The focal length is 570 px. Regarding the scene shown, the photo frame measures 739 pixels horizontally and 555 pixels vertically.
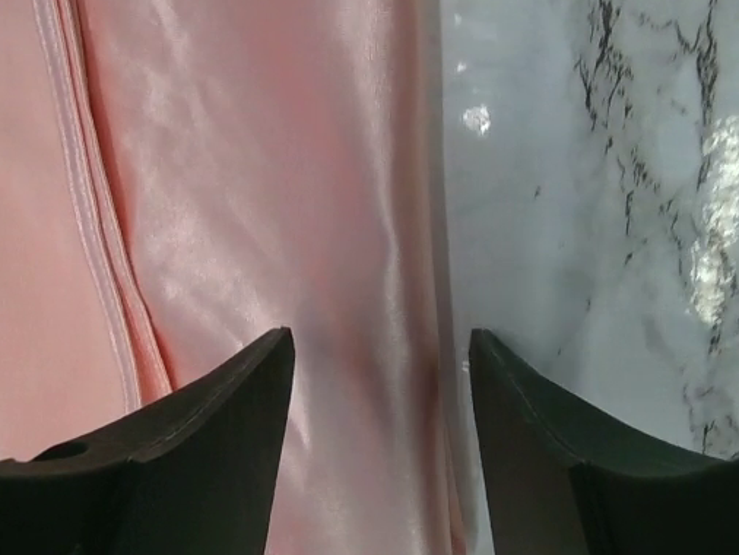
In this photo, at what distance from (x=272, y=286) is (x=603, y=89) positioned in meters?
0.101

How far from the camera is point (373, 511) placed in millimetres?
176

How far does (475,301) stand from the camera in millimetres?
147

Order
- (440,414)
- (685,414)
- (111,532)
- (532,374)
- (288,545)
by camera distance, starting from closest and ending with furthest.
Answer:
(111,532) < (532,374) < (685,414) < (440,414) < (288,545)

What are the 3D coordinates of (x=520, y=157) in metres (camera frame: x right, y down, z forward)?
(0.035, -0.028, 0.132)

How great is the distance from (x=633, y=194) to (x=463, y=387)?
0.067 m

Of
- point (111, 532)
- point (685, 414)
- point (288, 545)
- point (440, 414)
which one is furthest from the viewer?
point (288, 545)

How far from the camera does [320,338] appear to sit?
6.52 inches

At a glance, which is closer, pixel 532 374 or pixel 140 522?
pixel 140 522

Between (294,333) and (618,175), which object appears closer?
(618,175)

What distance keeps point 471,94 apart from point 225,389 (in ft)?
0.276

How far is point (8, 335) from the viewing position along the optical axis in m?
0.207

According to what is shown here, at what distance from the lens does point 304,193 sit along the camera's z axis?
6.03 inches

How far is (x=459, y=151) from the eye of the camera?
0.136 metres

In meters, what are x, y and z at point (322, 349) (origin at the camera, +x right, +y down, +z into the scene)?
(-0.014, 0.021, 0.167)

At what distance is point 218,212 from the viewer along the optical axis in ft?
0.537

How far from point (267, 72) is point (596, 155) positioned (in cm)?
8.3

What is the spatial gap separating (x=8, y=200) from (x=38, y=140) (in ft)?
0.080

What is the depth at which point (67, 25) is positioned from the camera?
6.22 inches

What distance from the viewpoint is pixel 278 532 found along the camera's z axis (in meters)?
0.191

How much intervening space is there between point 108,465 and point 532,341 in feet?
0.353

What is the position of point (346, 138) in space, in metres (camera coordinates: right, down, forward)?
(-0.006, -0.035, 0.144)

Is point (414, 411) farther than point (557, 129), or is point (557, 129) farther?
point (414, 411)
